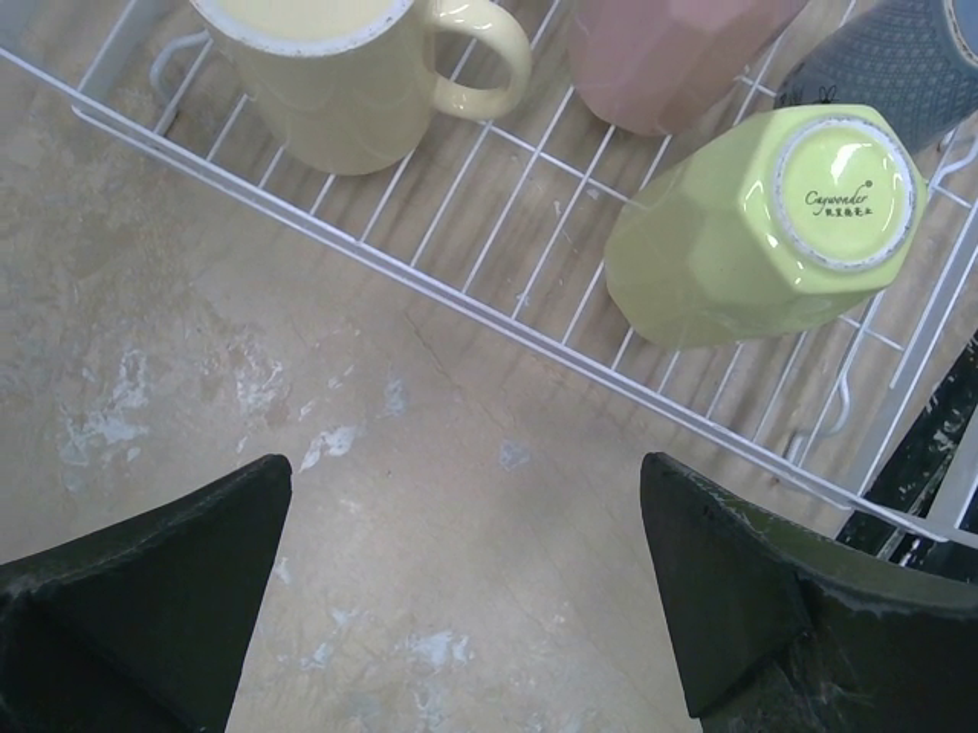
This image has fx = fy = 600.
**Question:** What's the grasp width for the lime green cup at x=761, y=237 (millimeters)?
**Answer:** Around 70 mm.

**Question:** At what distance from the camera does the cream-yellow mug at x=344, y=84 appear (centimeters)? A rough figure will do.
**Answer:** Around 20 cm.

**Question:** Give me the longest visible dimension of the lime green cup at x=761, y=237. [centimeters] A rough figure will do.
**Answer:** Around 13 cm.

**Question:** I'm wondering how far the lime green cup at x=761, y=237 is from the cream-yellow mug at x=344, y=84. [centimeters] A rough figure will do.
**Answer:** Around 15 cm.

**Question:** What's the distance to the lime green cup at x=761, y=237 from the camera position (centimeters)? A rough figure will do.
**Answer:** Around 18 cm.

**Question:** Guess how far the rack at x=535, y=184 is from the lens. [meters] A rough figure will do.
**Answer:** Around 0.33 m.

